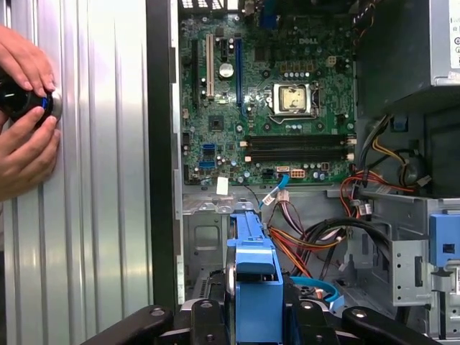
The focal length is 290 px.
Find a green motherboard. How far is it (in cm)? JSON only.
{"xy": [269, 100], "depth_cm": 40.2}
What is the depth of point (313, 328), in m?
0.093
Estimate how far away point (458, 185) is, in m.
0.350
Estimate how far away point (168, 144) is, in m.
0.247
